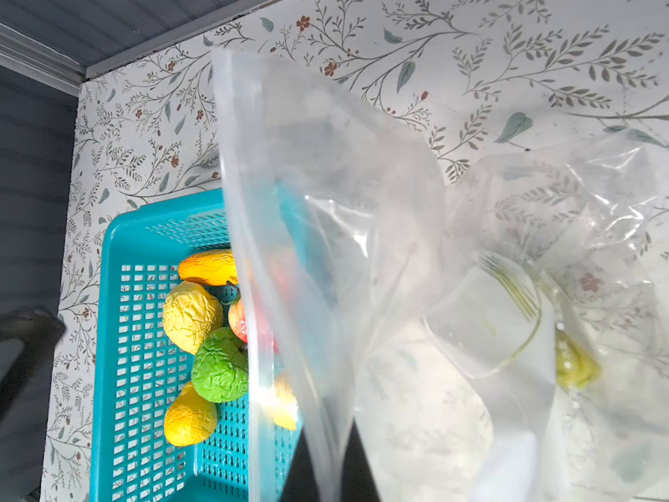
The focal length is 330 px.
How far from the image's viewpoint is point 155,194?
0.49 metres

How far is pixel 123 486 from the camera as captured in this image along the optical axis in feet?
1.20

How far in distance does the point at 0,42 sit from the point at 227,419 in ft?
2.24

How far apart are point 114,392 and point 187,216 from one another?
201 mm

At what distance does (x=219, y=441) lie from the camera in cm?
41.5

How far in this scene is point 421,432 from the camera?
311mm

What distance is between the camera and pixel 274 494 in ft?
0.69

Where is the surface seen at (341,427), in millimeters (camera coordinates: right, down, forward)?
(2, 39, 82)

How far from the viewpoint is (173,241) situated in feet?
1.32

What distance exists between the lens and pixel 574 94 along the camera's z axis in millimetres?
270

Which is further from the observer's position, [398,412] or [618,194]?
[398,412]

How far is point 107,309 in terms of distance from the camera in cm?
36.3

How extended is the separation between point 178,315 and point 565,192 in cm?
38.9

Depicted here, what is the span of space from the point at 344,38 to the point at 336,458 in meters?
0.40

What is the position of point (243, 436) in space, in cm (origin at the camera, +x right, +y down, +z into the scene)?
(-10.7, 20.3, 40.1)

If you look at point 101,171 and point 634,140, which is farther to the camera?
point 101,171

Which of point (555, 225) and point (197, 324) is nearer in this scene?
point (555, 225)

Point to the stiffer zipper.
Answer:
(236,188)
